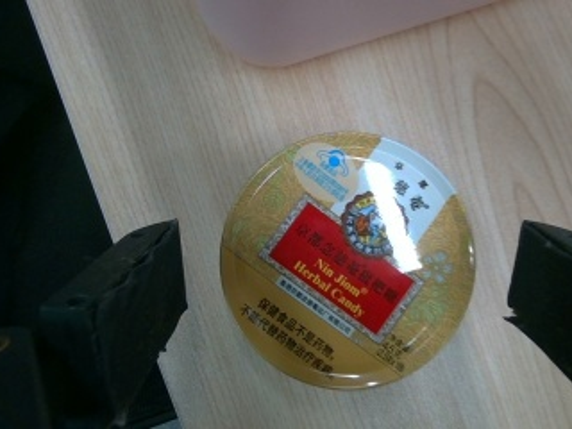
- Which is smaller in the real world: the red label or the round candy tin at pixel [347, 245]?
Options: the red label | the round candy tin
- the red label
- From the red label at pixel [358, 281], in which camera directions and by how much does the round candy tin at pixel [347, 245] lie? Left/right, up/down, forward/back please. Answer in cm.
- 0.3 cm to the left, 1.0 cm up and 0.0 cm forward.
